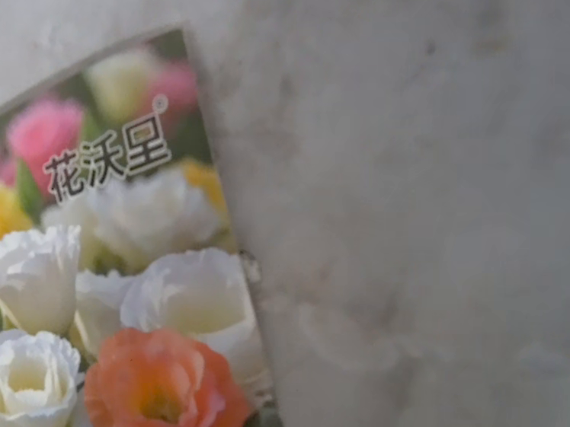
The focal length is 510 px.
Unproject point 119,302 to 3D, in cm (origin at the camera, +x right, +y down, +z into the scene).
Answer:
(-3.2, 1.6, 9.5)

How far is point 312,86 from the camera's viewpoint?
9.4cm

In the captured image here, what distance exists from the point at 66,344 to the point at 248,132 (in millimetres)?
53

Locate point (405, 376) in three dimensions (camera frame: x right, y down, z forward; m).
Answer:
(0.018, 0.025, 0.089)

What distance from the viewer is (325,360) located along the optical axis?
0.299 feet

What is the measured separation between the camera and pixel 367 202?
0.091 meters

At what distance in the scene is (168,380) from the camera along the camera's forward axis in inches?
3.65

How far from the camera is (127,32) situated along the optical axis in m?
0.100

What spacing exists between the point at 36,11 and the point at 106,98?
0.026 metres

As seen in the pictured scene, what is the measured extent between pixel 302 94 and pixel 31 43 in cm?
5.8

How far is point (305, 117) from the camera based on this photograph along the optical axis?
94 mm

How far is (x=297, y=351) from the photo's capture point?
0.302ft

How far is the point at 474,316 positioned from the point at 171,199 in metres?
0.052

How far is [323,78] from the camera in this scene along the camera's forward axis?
94 millimetres
